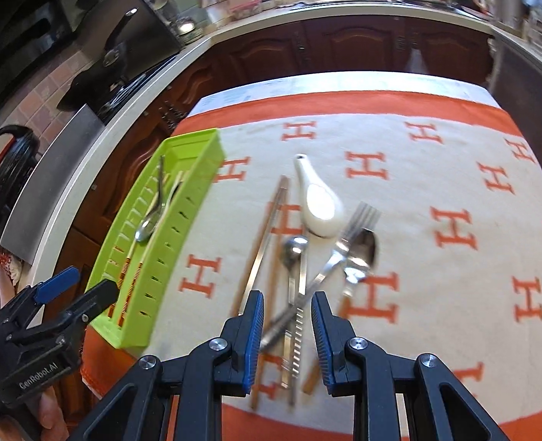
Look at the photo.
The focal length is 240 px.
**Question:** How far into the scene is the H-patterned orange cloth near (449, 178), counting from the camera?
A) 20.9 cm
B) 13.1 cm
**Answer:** A

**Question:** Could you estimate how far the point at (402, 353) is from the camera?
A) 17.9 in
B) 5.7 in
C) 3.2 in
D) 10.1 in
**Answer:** B

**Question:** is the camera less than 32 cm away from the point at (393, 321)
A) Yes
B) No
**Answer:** A

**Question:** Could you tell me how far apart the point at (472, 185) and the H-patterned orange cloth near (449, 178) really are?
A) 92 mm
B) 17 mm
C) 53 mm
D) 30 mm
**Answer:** D

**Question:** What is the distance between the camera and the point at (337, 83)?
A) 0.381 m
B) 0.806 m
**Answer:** A

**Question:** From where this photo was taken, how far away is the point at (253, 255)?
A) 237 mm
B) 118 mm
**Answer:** A

